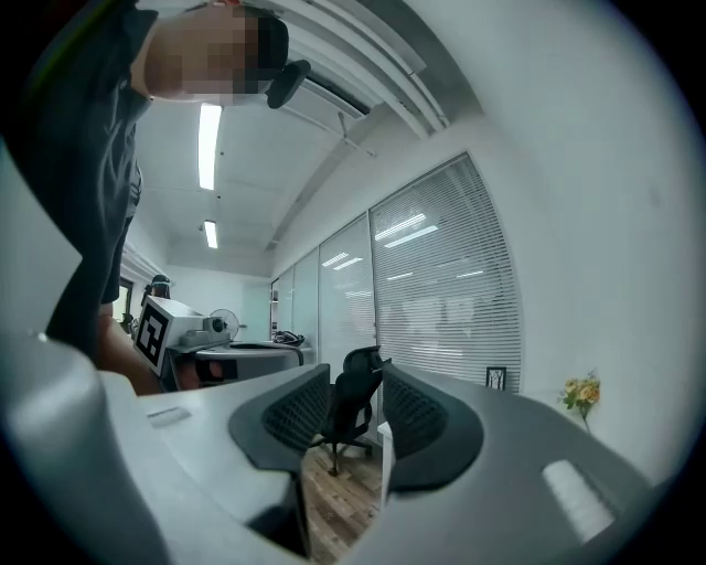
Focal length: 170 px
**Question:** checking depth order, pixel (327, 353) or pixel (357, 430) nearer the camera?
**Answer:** Going with pixel (357, 430).

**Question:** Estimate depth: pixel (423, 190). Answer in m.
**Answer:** Close to 1.34 m.

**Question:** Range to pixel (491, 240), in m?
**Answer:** It's 0.91 m away.

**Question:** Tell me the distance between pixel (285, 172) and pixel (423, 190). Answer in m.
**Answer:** I get 2.49 m.

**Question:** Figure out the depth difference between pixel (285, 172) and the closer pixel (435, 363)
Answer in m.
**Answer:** That's about 1.42 m.

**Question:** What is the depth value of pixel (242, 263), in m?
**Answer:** 4.81 m.

